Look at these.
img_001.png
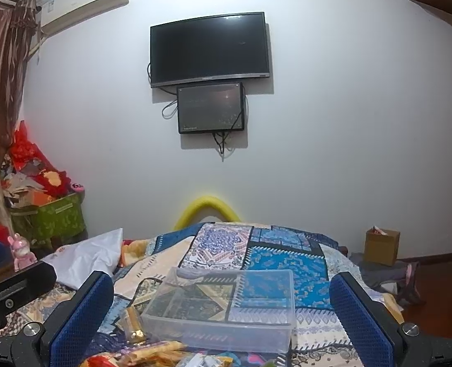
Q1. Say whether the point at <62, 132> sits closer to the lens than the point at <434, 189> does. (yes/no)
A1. no

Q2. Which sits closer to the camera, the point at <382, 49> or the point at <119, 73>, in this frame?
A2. the point at <382, 49>

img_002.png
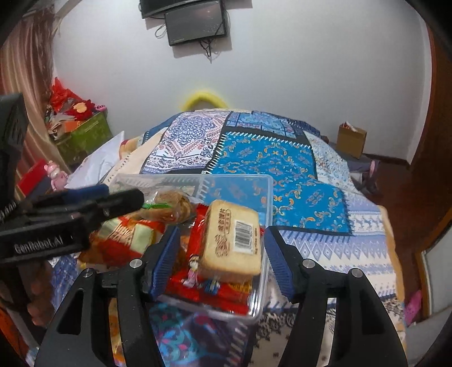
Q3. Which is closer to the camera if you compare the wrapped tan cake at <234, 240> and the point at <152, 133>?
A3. the wrapped tan cake at <234, 240>

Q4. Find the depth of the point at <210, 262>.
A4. ~0.13 m

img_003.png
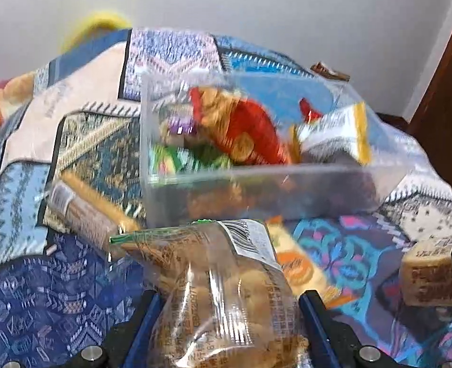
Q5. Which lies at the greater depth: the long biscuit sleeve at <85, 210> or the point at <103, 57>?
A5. the point at <103, 57>

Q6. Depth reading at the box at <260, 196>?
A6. ~0.23 m

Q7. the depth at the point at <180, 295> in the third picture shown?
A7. ~0.10 m

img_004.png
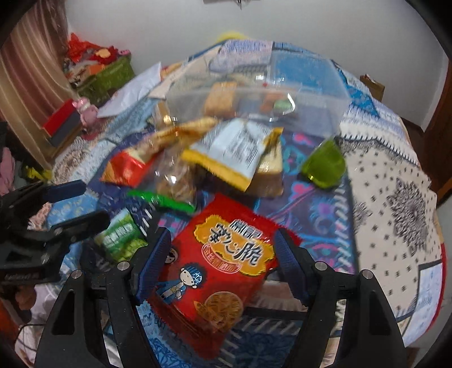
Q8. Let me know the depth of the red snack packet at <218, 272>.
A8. ~0.11 m

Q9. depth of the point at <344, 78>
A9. ~0.33 m

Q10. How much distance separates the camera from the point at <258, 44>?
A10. ~0.41 m

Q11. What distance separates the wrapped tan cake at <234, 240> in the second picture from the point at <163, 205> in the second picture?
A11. ~0.10 m

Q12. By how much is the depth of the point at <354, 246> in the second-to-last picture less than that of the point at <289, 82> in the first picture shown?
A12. 1.17 m

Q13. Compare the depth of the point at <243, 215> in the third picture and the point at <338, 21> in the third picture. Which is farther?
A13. the point at <338, 21> in the third picture

